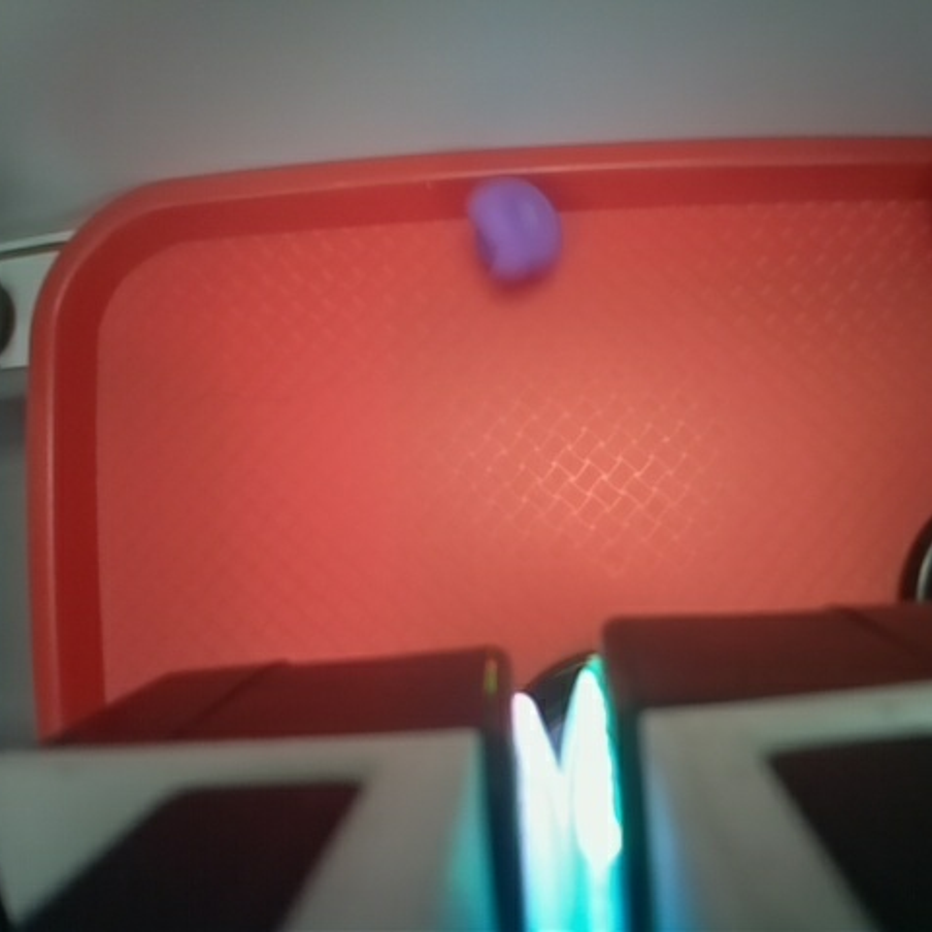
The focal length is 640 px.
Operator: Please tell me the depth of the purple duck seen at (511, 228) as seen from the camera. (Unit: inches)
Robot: I'd estimate 8.6 inches.
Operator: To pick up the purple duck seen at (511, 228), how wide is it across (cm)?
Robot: It's about 3.0 centimeters across.
